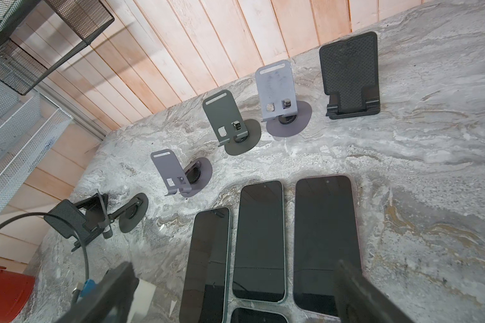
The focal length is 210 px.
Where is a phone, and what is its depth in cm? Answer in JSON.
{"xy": [259, 274], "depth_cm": 27.1}
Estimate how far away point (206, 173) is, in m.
0.428
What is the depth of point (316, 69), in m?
0.430
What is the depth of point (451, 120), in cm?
26.2
